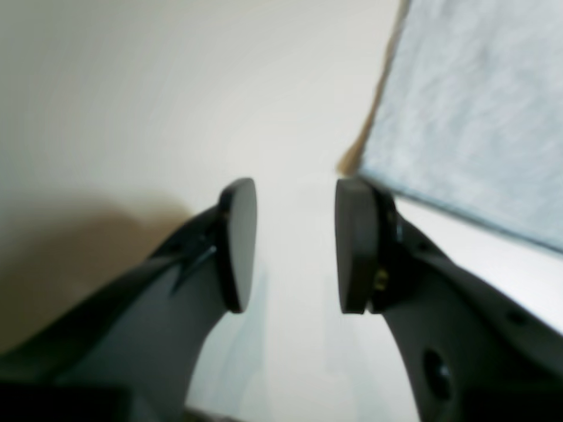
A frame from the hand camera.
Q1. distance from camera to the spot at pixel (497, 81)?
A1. 21.1 cm

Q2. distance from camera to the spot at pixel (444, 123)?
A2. 20.0 cm

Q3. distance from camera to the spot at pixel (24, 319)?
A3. 16.5 cm

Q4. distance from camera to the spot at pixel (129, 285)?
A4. 6.8 cm

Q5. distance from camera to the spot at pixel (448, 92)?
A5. 20.6 cm

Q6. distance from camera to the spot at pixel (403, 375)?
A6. 15.9 cm

